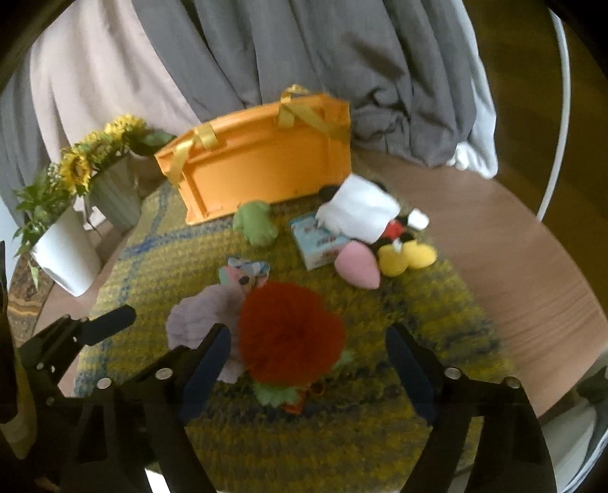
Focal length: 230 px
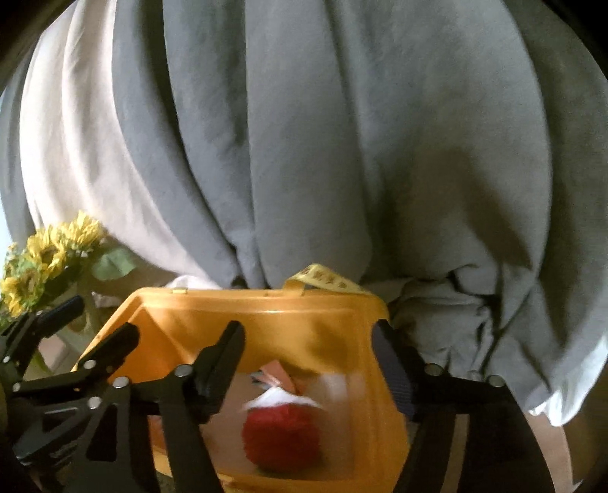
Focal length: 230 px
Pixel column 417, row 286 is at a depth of 31 cm.
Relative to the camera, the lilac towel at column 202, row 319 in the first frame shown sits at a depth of 16 cm.
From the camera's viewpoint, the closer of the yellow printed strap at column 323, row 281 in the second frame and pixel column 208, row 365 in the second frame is pixel column 208, row 365 in the second frame.
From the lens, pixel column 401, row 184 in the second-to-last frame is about 37 cm away.
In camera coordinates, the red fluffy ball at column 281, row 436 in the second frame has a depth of 16 cm.
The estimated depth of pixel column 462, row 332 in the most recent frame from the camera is 25 cm.
